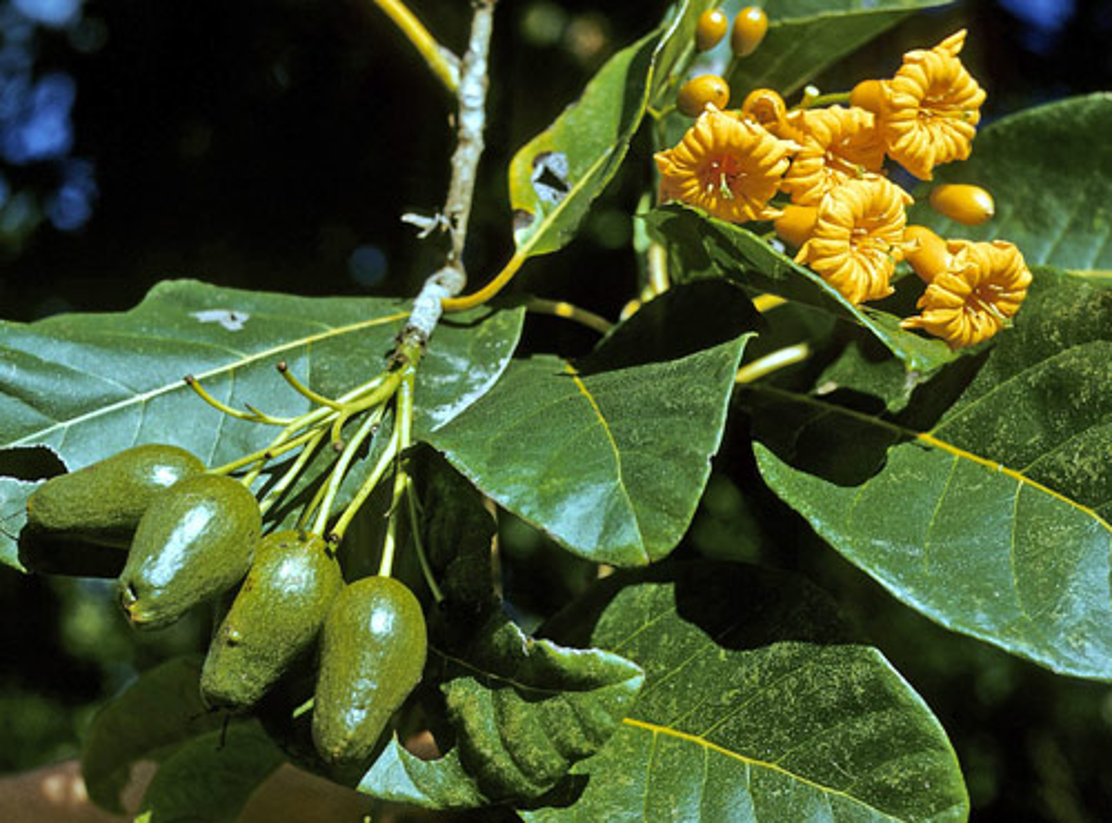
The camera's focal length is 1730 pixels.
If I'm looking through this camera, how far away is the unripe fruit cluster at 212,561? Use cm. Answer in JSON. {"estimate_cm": 32.8}
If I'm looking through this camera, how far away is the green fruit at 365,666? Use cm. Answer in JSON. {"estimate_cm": 32.6}
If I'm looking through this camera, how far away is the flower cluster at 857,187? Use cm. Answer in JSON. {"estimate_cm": 37.0}
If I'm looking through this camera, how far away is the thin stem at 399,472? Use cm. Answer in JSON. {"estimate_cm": 36.5}
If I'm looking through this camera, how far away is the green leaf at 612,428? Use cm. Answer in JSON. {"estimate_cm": 35.6}
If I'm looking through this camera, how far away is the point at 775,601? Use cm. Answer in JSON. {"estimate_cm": 38.7}
